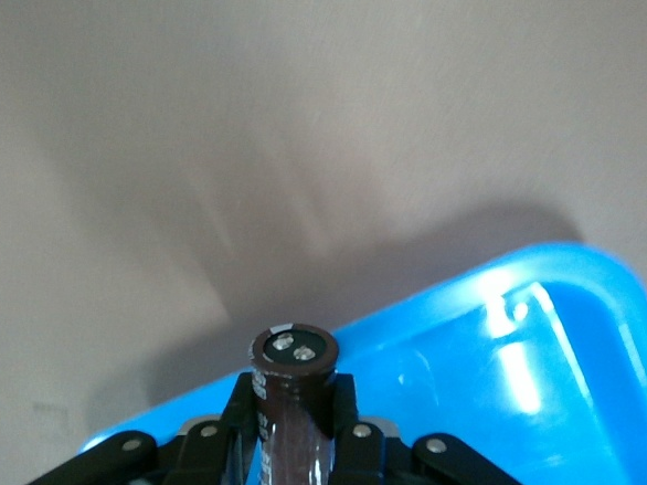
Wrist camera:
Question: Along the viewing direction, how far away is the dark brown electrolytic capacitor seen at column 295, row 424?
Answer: 13.0 centimeters

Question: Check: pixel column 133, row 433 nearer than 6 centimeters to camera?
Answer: No

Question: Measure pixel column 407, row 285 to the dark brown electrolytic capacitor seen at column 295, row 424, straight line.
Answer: 8.3 centimeters

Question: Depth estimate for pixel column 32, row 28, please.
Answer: 17.7 centimeters

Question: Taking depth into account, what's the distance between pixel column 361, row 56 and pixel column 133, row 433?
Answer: 15.0 centimeters

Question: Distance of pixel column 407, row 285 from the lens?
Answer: 18.9 centimeters

